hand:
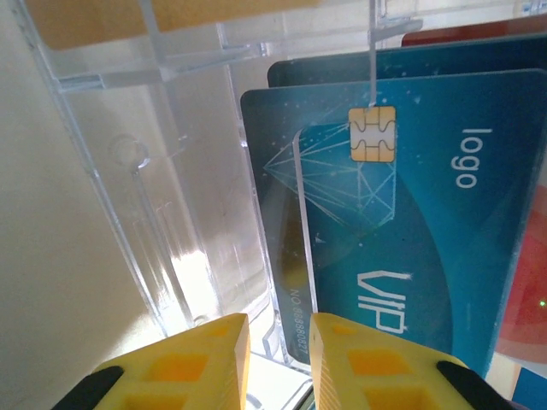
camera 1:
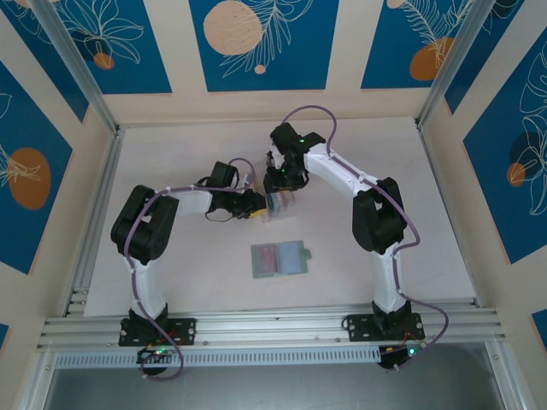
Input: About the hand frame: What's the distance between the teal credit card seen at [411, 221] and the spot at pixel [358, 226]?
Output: About 1 cm, straight-line.
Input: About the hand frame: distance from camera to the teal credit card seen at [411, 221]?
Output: Depth: 7 cm.
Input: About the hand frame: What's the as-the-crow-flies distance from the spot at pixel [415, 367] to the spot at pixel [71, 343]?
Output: Best guess: 7 cm.
